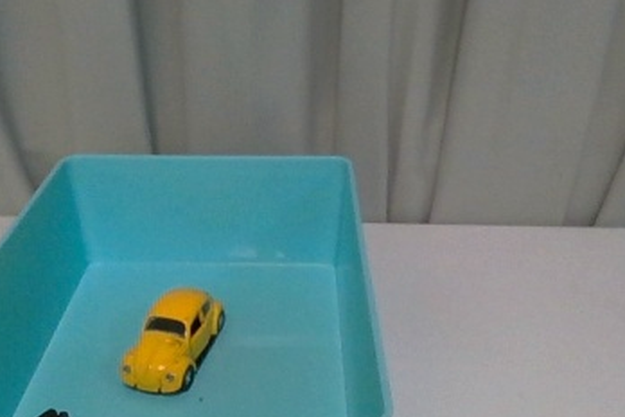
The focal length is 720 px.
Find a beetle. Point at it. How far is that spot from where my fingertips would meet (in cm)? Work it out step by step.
Where the fingertips would meet: at (349, 416), depth ≈ 10.2 cm
Beetle: at (173, 340), depth ≈ 46.7 cm
Forward = object depth - fingertip depth = 46.7 - 10.2 = 36.5 cm
Right of the fingertips ≈ -8.3 cm
Down from the fingertips ≈ 2.7 cm
Straight-line distance = sqrt(forward^2 + right^2 + down^2) = sqrt(36.5^2 + (-8.3)^2 + 2.7^2) = 37.5 cm
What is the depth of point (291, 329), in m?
0.543
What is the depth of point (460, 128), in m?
0.632
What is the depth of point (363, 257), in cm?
42.4
